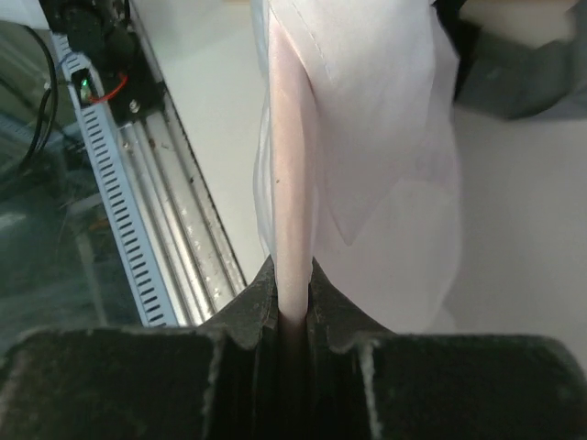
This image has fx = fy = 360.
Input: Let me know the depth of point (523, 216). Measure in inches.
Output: ~16 inches.
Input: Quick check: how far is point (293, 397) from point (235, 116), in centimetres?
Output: ~44 centimetres.
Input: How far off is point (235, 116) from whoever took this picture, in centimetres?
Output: ~47 centimetres.
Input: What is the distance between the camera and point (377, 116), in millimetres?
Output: ~119 millimetres.
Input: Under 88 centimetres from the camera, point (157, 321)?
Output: Yep.
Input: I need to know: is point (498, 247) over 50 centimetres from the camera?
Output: Nope.
